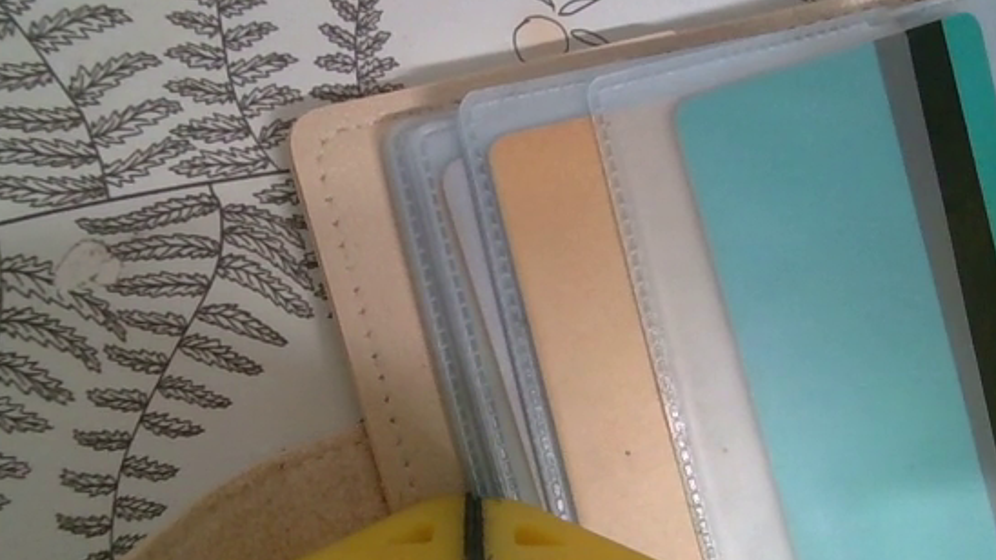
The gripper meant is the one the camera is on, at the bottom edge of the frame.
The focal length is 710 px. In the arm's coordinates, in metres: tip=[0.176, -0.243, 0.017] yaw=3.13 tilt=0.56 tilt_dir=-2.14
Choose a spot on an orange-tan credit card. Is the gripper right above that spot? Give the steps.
Orange-tan credit card: pixel (589, 330)
Going straight down, the gripper lands at: (459, 521)
Error right in the picture ≈ 0.015 m
Error up in the picture ≈ 0.026 m
Picture right, in the arm's axes = (cos(yaw), sin(yaw)) = (cos(3.13), sin(3.13)) = (-1.000, 0.012)
Picture up, in the arm's axes = (-sin(yaw), cos(yaw)) = (-0.012, -1.000)
Move = error right · picture right + error up · picture up = 0.015 · (-1.000, 0.012) + 0.026 · (-0.012, -1.000) = (-0.015, -0.026) m
New position = tip + move = (0.176, -0.243) + (-0.015, -0.026) = (0.161, -0.269) m
Length of the move = √((-0.015)² + (-0.026)²) = 0.030 m
Lined up (within 0.02 m)? 0.030 ≥ 0.02, so no
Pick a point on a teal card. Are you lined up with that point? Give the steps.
Teal card: pixel (826, 366)
Going straight down, the gripper lands at: (459, 521)
Error right in the picture ≈ 0.052 m
Error up in the picture ≈ 0.020 m
Picture right, in the arm's axes = (cos(yaw), sin(yaw)) = (cos(3.13), sin(3.13)) = (-1.000, 0.012)
Picture up, in the arm's axes = (-sin(yaw), cos(yaw)) = (-0.012, -1.000)
Move = error right · picture right + error up · picture up = 0.052 · (-1.000, 0.012) + 0.020 · (-0.012, -1.000) = (-0.052, -0.019) m
New position = tip + move = (0.176, -0.243) + (-0.052, -0.019) = (0.124, -0.262) m
Length of the move = √((-0.052)² + (-0.019)²) = 0.055 m
Lined up (within 0.02 m)? 0.055 ≥ 0.02, so no
